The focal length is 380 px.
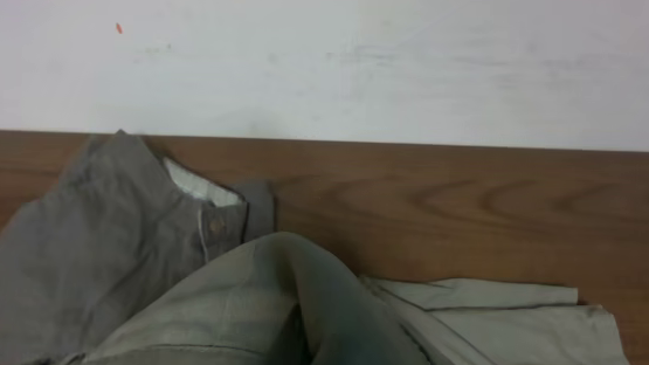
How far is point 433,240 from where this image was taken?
1.524 ft

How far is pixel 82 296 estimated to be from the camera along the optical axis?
0.362 metres

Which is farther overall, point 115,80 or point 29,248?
point 115,80

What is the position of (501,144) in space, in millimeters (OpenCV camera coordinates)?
(264, -57, 568)

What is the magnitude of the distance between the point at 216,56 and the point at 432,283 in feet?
1.221

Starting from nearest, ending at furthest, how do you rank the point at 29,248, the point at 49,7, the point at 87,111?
the point at 29,248, the point at 49,7, the point at 87,111

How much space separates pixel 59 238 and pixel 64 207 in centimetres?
3.2

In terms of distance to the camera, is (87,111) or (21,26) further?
(87,111)

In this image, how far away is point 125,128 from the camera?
556 mm

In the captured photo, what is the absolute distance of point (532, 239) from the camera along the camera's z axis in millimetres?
470

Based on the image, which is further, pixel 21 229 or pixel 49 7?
pixel 49 7

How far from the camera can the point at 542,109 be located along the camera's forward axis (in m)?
0.516

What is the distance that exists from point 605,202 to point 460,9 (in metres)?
0.330

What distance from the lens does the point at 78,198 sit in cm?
39.6

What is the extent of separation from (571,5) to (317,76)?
0.960 feet

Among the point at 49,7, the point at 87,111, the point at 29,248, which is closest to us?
the point at 29,248

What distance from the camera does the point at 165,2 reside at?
1.373 ft

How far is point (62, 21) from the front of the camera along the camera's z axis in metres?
0.437

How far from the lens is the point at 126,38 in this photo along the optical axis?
45.0 centimetres

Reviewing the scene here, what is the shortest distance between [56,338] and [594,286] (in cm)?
56.4

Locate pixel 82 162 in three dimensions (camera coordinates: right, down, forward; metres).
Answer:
(-0.281, -0.024, 0.438)

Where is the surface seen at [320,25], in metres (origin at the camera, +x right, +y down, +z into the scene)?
(-0.004, -0.179, 0.435)

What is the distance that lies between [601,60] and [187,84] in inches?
20.42
